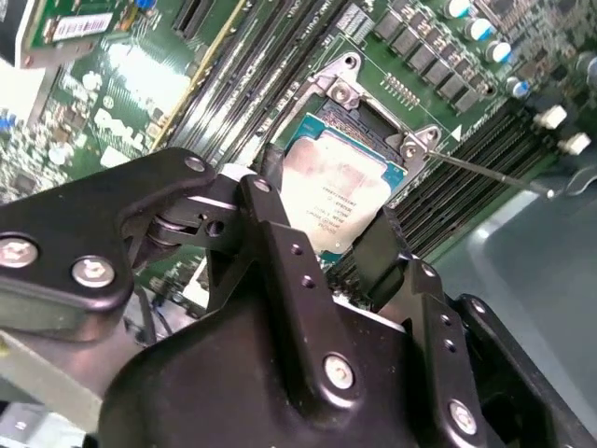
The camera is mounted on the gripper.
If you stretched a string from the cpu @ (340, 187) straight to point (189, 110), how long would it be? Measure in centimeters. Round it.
9

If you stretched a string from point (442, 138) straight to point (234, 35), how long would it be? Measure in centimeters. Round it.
11

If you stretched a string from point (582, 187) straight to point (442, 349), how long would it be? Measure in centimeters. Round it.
15

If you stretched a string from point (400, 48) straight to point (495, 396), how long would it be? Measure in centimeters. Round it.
14

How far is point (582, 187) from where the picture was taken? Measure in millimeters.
176

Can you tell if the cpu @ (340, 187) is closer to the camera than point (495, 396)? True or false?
false

